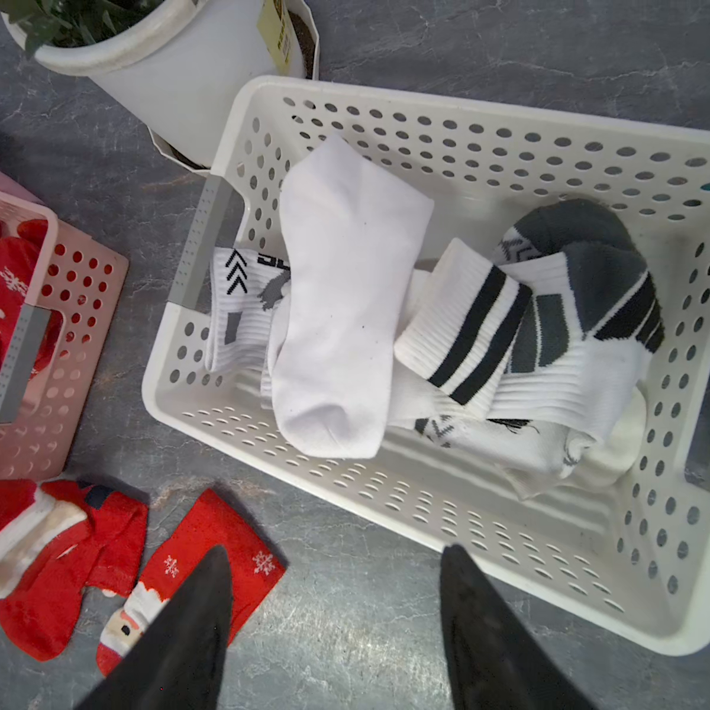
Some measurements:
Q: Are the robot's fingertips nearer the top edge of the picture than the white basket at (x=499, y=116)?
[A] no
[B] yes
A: [A]
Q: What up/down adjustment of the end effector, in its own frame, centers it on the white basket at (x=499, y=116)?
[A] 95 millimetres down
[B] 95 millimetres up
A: [B]
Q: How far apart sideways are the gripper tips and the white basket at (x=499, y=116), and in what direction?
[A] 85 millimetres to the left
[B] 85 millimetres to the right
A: [B]
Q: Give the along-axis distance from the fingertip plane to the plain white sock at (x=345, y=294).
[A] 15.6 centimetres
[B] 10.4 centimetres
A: [A]
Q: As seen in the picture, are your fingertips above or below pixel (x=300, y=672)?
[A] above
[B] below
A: [A]
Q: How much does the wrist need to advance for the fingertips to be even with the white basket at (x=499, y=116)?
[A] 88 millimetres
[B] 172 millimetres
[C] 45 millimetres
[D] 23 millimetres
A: [B]
